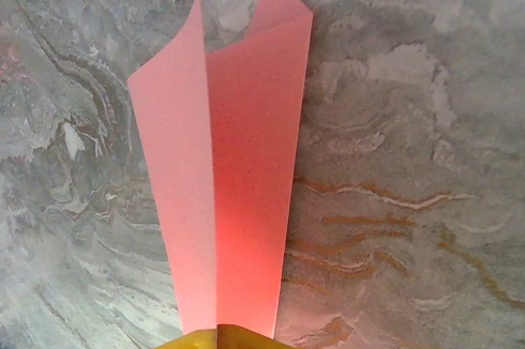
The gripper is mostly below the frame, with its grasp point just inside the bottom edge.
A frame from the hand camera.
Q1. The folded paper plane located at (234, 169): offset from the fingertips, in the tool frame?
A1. right 0.5 centimetres, up 2.6 centimetres, forward 4.1 centimetres

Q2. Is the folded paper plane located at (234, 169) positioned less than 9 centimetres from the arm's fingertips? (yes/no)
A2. yes

